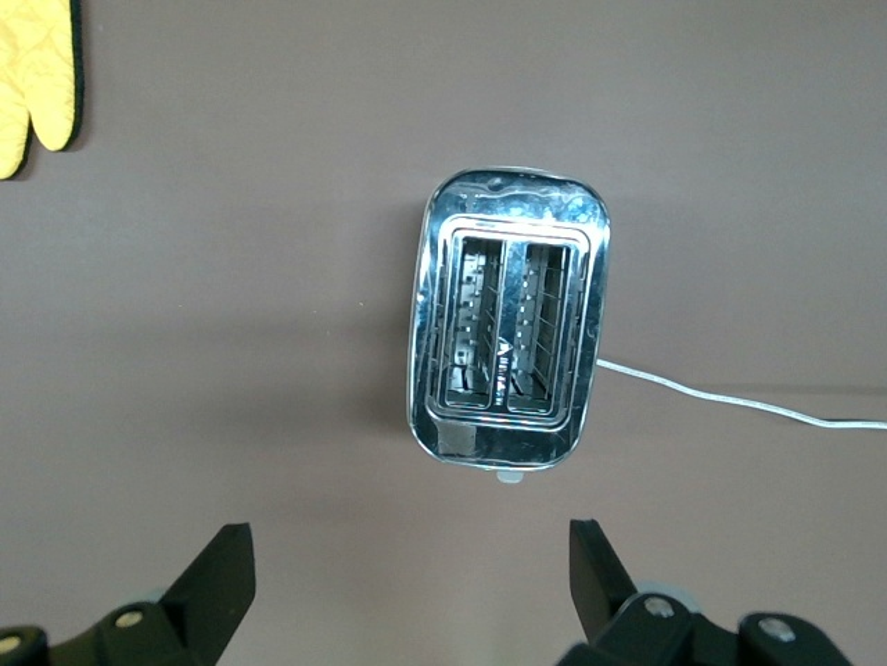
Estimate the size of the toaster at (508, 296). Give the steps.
Actual span ~ 24.3 cm
Endpoints: (492, 468), (521, 170)
Apparent span = sqrt((521 - 492)**2 + (468 - 170)**2) = 299 px
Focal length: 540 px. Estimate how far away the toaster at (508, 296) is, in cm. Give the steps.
Depth = focal length * actual span / apparent span = 540 * 24.3 / 299 = 43.9 cm
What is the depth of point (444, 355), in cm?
43.9
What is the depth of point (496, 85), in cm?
57.4
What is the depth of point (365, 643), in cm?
66.9
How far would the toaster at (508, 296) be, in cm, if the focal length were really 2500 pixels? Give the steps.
Depth = focal length * actual span / apparent span = 2500 * 24.3 / 299 = 203.2 cm
